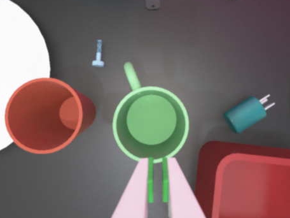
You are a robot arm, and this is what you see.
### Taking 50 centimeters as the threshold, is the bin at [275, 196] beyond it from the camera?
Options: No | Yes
No

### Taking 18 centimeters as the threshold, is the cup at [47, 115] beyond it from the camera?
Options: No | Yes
Yes

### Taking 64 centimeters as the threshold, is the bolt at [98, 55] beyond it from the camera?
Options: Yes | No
No

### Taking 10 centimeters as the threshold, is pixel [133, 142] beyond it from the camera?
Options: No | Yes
Yes

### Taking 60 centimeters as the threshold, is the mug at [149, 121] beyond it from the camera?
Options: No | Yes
No

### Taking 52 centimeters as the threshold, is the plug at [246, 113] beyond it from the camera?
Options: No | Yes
No

